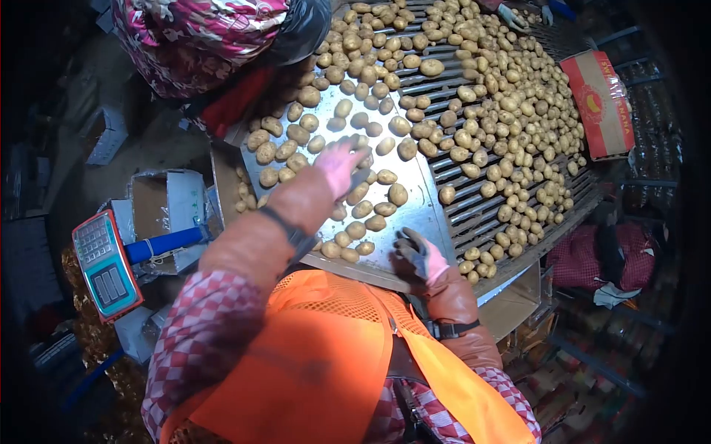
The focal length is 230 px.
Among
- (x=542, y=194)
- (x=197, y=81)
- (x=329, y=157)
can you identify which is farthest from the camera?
(x=542, y=194)

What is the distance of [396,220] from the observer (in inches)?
22.08

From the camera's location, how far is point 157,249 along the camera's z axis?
50.7cm

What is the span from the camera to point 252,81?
15.40 inches

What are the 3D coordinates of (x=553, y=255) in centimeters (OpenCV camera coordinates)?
(102.6, 20.6, 76.9)

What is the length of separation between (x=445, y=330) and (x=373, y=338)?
0.24 metres

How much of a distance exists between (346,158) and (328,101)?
0.629ft

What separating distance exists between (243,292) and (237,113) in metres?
0.38

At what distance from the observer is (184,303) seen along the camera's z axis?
0.19m

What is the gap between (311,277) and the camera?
0.48 meters

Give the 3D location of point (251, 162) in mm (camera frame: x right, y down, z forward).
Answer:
(-242, -130, 524)

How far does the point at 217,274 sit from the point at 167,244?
543 mm

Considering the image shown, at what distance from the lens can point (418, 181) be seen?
55.6cm

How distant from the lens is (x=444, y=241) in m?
0.57

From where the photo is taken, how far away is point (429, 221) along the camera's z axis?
566 millimetres

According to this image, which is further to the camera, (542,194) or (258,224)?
(542,194)

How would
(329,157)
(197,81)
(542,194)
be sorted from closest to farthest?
(197,81) < (329,157) < (542,194)

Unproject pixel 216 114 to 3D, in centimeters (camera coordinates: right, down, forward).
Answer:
(-29.1, -22.2, 40.9)

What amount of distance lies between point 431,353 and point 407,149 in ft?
1.41

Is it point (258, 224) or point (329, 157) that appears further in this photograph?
point (329, 157)

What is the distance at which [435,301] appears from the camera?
0.40 meters

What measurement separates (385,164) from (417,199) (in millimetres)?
120
